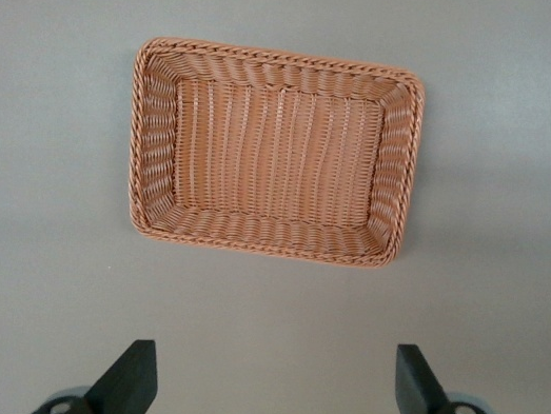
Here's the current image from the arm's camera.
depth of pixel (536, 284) Its depth is about 0.558 m.
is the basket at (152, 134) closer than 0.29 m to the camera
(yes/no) no
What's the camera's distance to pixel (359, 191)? Somewhere near 0.549 m.
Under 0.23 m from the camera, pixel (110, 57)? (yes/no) no
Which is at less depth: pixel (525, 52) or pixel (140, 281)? Pixel (525, 52) sits closer.
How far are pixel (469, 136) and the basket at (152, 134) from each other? Looks like 0.413 m.
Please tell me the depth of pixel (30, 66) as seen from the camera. The camera is 0.564 m from pixel (30, 66).
